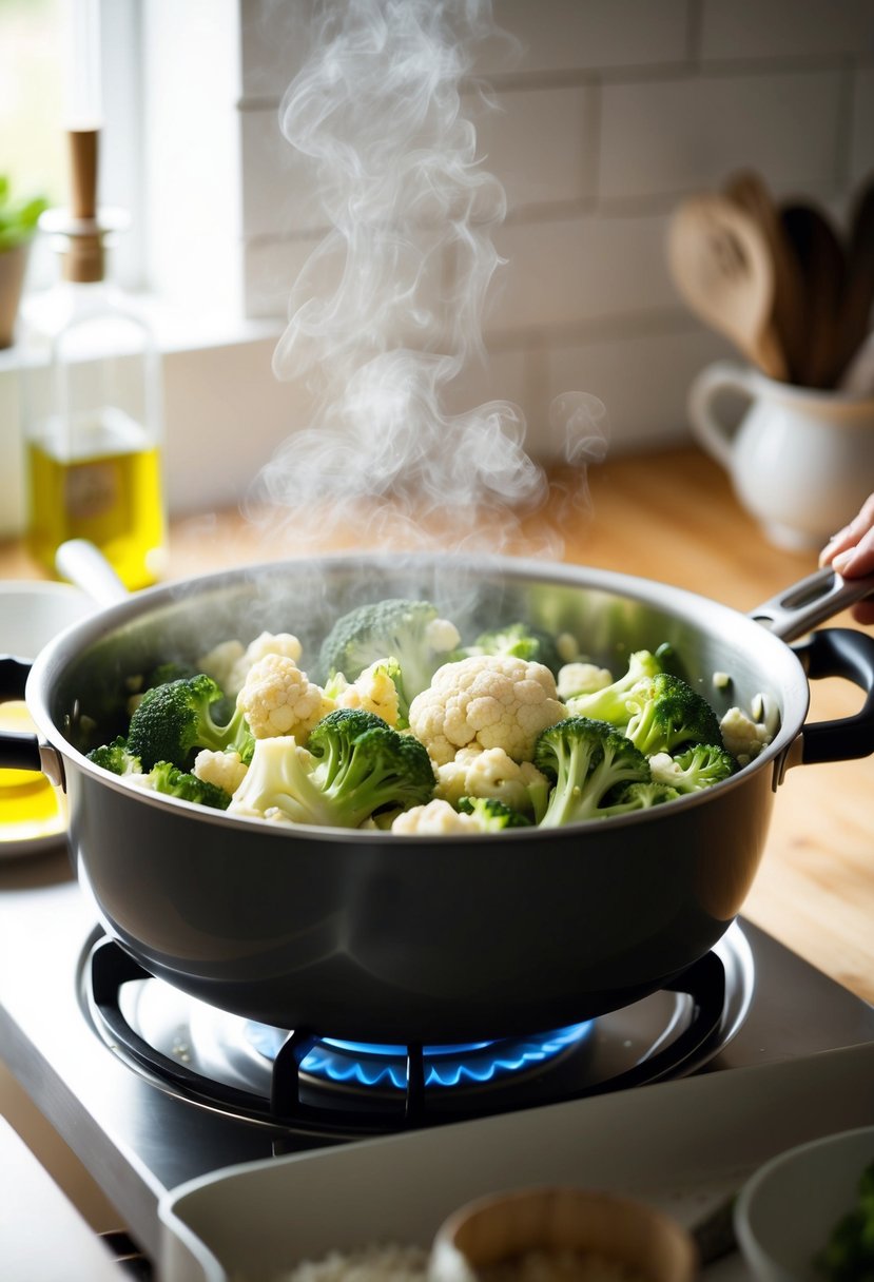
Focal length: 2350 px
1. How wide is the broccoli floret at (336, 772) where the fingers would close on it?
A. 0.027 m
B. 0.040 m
B
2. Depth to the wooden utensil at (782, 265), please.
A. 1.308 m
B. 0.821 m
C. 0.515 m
A
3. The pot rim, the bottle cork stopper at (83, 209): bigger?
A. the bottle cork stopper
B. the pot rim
B
